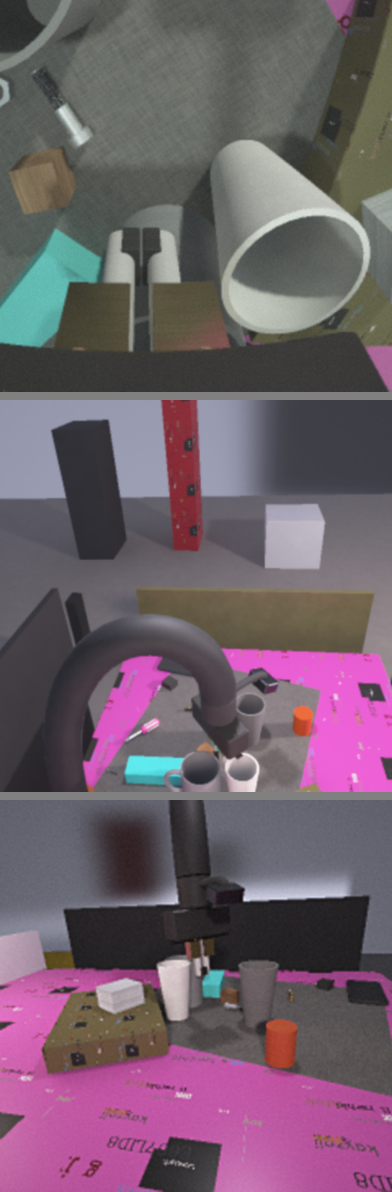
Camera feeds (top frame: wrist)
**Question:** In the left-right direction, how far is the cup at pixel (288, 257) from the fingers?
A. 8 cm to the right
B. 8 cm to the left
**Answer:** A

**Question:** Are the gripper fingertips closer than 3.9 cm to the bolt at pixel (62, 111)?
A. Yes
B. No
**Answer:** B

**Question:** Moving forward 2 cm along where it's aimed, does the hand stay short of the block at pixel (43, 181)?
A. No
B. Yes
**Answer:** B

**Question:** For alignment with the block at pixel (43, 181), would you move the gripper left or right?
A. left
B. right
**Answer:** A

